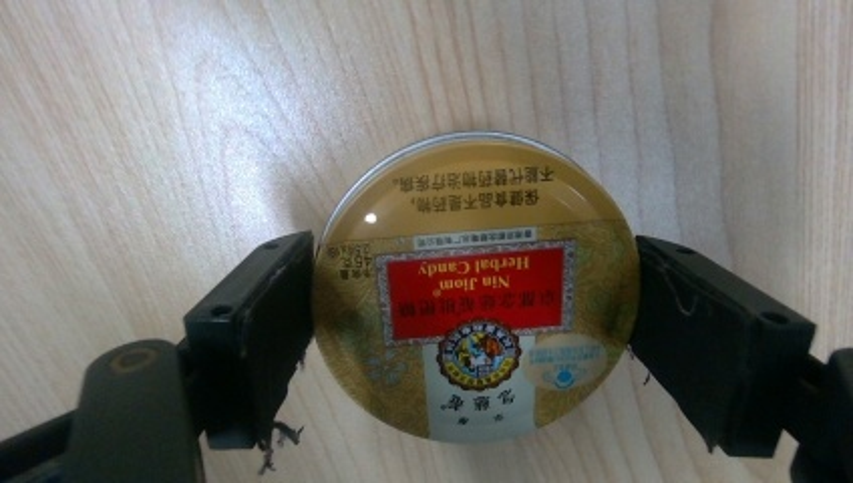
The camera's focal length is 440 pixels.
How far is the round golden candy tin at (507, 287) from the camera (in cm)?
8.3
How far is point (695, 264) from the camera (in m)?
0.080
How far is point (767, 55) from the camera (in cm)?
10.1
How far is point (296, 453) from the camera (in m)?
0.131
